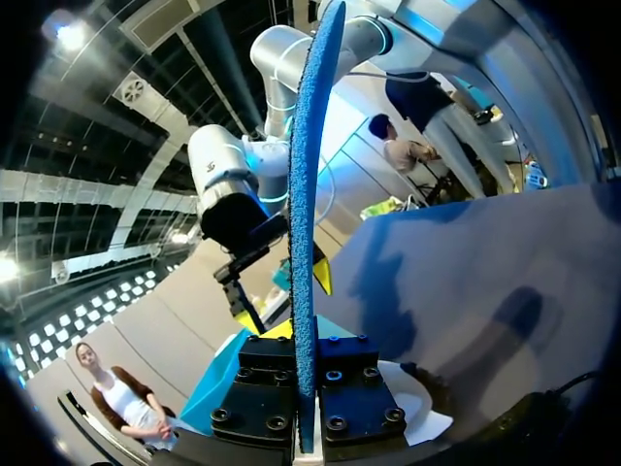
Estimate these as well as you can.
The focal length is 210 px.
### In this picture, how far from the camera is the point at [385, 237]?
25in

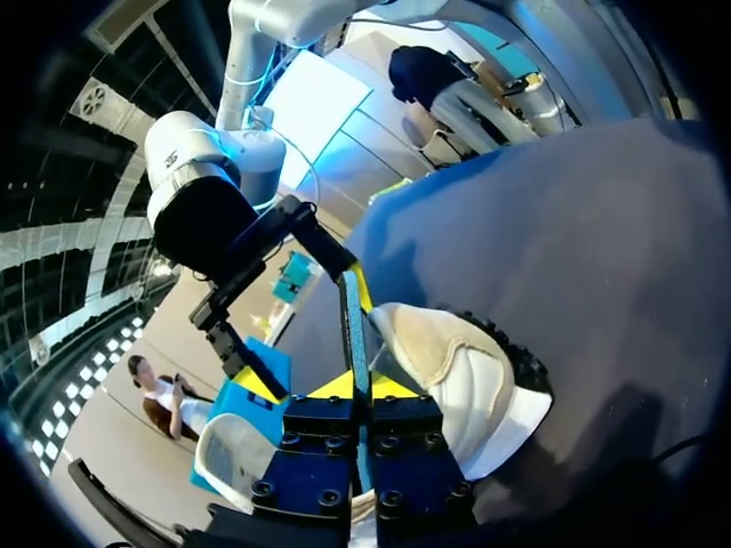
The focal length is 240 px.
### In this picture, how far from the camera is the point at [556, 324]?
5in

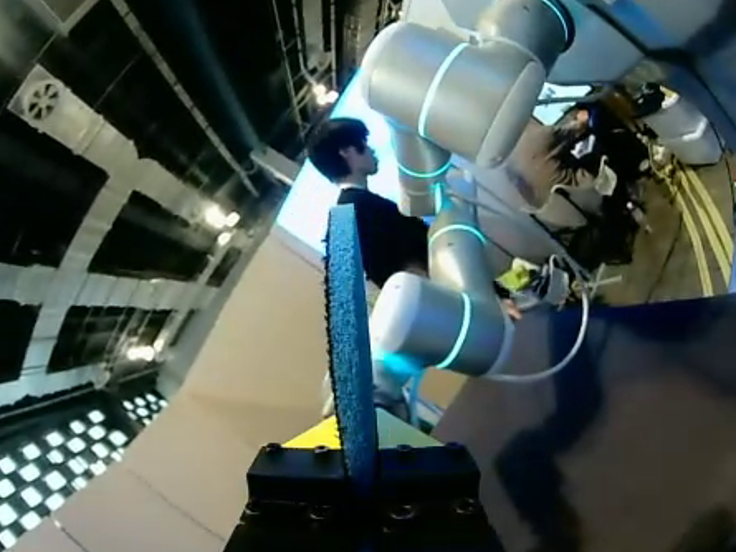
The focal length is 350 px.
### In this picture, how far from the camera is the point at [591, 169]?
65in

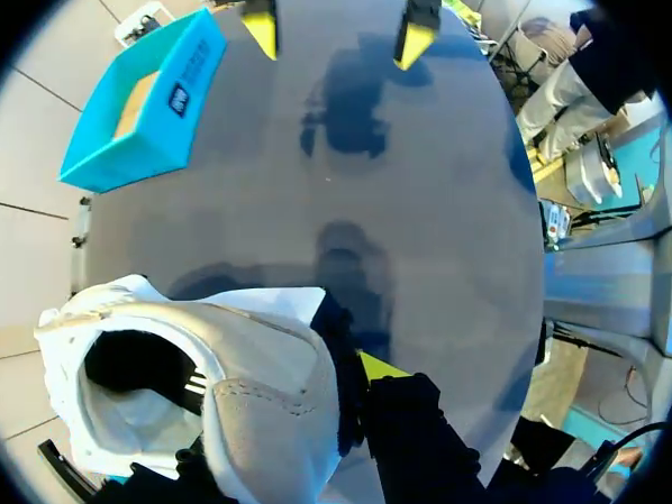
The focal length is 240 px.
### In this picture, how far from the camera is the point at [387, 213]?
13in

